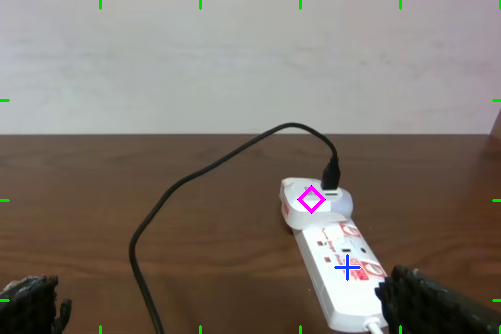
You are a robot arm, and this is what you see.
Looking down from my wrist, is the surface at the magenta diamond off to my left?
Nope.

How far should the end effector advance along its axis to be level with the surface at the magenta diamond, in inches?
9.0

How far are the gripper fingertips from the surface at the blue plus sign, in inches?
9.6

